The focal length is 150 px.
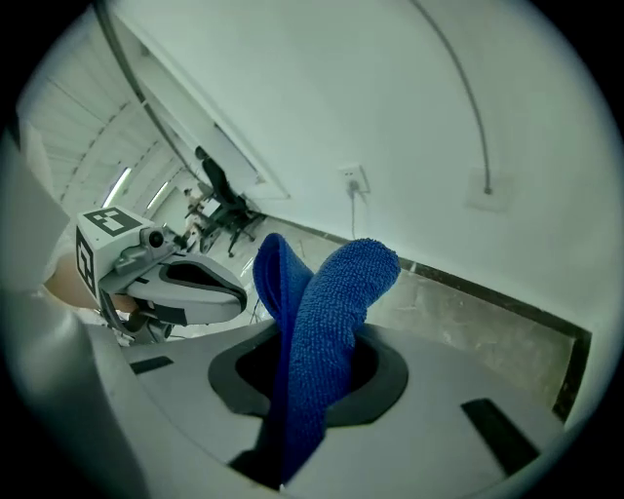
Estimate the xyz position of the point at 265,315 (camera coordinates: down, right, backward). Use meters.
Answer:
(0.422, -0.288, -0.841)

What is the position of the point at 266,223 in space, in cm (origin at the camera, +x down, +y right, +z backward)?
(-28.6, -55.5, -173.3)

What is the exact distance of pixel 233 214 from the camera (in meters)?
1.630

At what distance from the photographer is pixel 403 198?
0.350m

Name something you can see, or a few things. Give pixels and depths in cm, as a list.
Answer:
- cloth (327,323): 6.2 cm

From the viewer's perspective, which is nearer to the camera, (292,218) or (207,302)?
(207,302)

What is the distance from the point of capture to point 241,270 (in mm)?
1376

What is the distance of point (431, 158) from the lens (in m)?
0.220

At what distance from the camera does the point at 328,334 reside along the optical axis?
6.0cm

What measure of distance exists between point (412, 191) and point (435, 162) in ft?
0.325

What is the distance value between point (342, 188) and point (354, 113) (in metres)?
0.257

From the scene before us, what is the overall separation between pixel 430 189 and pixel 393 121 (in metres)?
0.170

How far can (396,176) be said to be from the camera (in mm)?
317

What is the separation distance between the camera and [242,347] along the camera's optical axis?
6.0 cm

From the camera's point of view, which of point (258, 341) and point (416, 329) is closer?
point (258, 341)

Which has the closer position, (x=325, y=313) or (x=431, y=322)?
(x=325, y=313)

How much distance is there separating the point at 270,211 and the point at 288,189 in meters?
0.713

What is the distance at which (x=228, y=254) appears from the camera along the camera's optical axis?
5.678 ft
